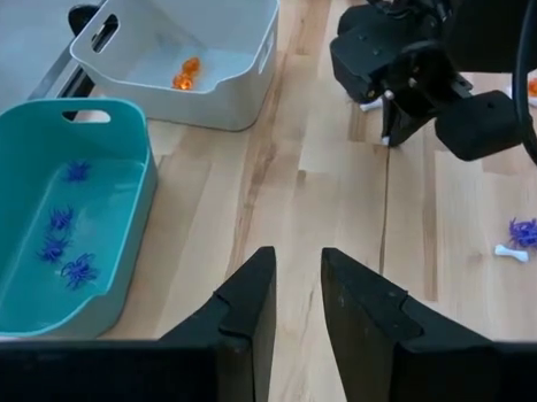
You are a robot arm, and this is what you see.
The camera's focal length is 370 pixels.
(1) Which way should the purple spider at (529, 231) slide to get closer to the centre of the photo, right or left?
Solution: left
(2) If this photo were flipped vertically, which side would the white bone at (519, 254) be on, right or left?
Solution: right
